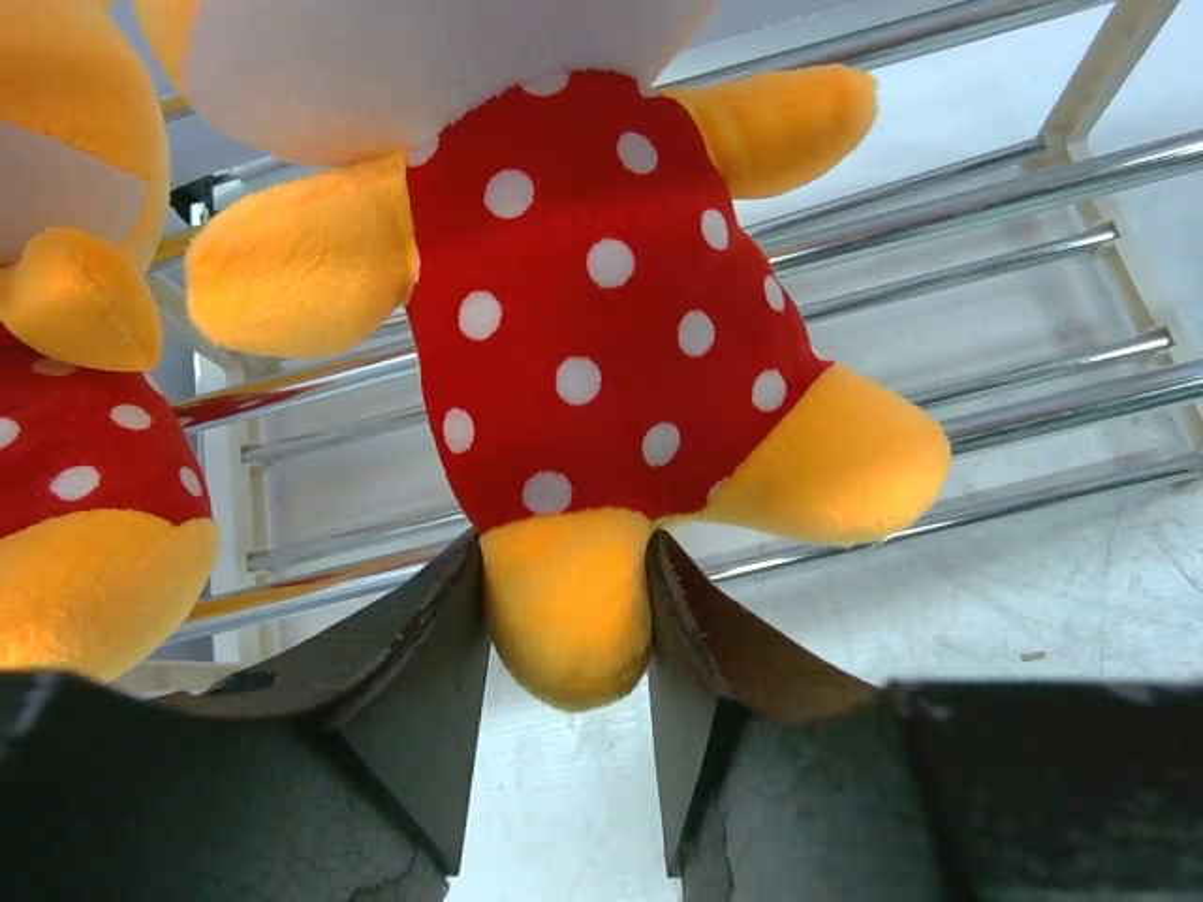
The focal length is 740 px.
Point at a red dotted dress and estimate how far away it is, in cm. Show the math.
Position in the image: (611, 339)
Edges: (468, 115), (687, 513)
Size in pixels = √((687 − 468)² + (513 − 115)²) = 454 px
Real size ≈ 8.0 cm
Distance = focal length × real size / size in pixels = 740 × 8.0 / 454 = 13.0 cm
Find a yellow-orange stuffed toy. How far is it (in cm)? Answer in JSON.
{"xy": [106, 525], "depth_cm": 14.5}
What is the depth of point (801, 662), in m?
0.082
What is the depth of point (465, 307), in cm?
12.8
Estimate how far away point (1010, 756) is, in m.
0.031
